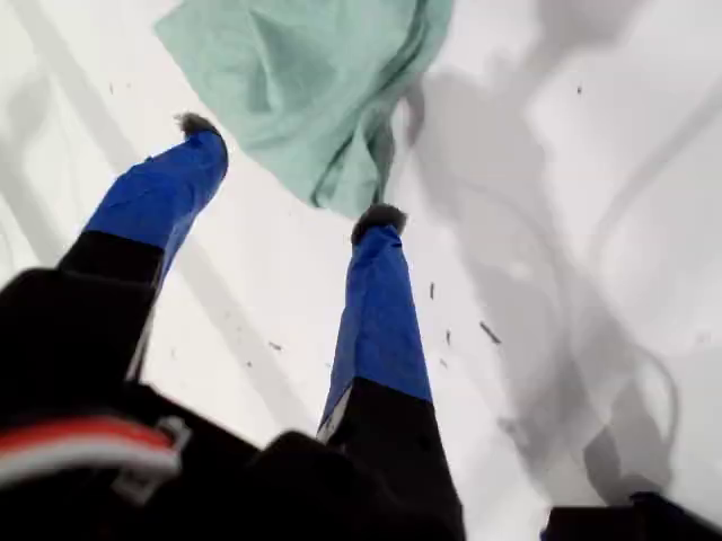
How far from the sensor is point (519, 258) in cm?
27.6

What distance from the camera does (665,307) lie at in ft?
0.812

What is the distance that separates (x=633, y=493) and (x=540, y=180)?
0.542 feet

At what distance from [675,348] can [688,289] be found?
29mm

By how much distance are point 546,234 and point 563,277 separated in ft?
0.074

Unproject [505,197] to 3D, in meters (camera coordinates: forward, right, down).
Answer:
(0.270, 0.072, -0.036)

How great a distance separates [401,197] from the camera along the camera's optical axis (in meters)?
0.304

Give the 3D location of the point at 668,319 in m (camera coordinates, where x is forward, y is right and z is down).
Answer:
(0.248, 0.138, 0.022)

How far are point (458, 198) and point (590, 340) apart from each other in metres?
0.095

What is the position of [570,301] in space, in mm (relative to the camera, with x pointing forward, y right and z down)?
(269, 103, 15)

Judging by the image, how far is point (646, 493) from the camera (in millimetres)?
278

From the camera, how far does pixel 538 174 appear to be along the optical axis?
259 mm

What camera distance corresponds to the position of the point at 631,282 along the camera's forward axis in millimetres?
252

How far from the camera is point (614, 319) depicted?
0.855 feet

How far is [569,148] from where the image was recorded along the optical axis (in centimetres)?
24.9

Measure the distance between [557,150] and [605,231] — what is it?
4.2 cm

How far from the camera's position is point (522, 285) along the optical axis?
0.918 feet

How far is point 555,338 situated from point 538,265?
3.9cm
